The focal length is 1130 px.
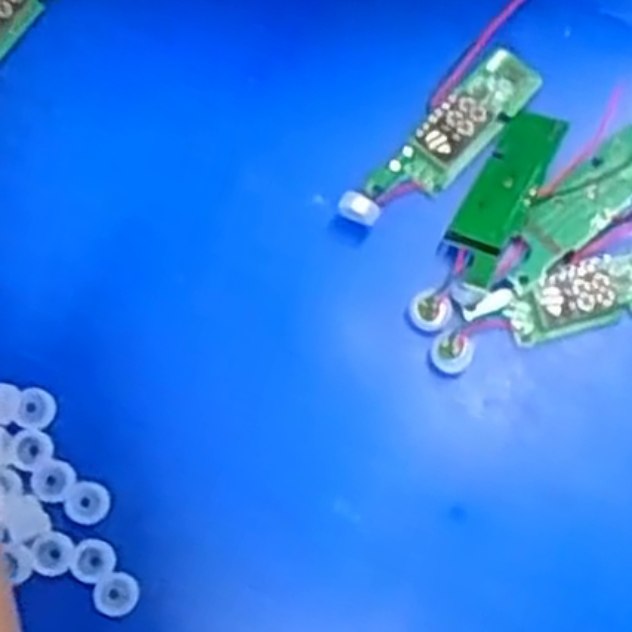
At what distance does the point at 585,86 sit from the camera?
0.232m

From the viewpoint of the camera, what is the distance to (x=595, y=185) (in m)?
0.222

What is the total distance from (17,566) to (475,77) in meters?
0.130

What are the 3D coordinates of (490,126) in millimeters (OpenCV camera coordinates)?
(35, -38, 226)

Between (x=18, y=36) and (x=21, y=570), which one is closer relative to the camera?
(x=21, y=570)

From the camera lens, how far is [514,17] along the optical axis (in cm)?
23.4

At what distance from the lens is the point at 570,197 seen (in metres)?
0.222

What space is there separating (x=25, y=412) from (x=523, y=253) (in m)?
0.100

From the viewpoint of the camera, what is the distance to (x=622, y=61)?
0.235m

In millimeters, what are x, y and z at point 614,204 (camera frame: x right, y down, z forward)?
(59, -22, 222)

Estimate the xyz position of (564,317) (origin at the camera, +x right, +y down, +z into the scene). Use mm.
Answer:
(48, 0, 215)

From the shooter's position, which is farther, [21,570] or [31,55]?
[31,55]

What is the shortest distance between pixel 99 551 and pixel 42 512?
13 millimetres

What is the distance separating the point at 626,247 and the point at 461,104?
44mm

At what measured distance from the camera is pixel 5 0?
9.22 inches

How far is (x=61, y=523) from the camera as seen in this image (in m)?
0.210

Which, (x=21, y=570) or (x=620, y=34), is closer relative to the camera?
(x=21, y=570)

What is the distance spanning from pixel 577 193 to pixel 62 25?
111mm

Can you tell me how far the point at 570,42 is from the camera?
23.5cm

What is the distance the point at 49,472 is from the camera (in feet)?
0.695
